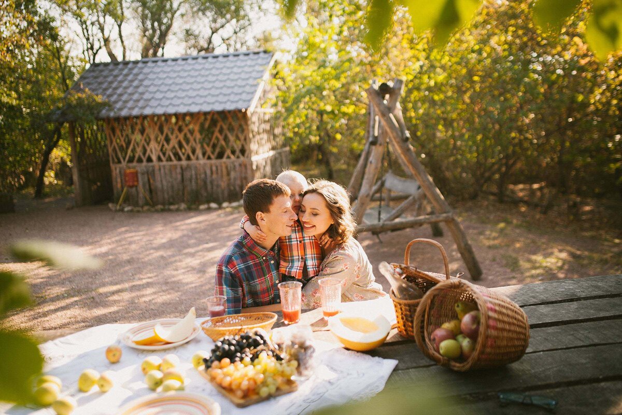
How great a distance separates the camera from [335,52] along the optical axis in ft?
28.1

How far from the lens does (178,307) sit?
468 cm

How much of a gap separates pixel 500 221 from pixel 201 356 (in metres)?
7.06

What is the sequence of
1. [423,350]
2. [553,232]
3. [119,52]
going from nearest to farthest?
[423,350] < [553,232] < [119,52]

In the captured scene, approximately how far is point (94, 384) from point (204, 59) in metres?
11.8

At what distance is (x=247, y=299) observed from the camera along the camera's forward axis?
270 centimetres

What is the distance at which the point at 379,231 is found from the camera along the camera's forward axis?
5.43m

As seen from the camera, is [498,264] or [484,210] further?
[484,210]

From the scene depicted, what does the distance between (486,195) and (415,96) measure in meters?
2.70

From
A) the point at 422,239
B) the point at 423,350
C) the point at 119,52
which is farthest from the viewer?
the point at 119,52

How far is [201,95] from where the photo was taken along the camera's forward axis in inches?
421

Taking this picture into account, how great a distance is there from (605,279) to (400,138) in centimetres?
287

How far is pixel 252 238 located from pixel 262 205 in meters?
0.21

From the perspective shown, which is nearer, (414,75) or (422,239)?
(422,239)

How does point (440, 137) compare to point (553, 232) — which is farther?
point (440, 137)

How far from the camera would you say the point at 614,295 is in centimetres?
227

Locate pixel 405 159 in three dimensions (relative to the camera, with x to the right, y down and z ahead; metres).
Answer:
(1.08, -0.55, 5.21)

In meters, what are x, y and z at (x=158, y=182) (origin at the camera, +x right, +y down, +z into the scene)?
(-3.63, -0.60, 10.84)

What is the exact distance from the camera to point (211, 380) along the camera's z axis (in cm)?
159

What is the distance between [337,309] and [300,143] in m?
11.1

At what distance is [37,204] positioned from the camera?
1134 cm

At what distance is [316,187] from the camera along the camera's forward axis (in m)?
2.84

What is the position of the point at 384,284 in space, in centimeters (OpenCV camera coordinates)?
(86, 89, 529)
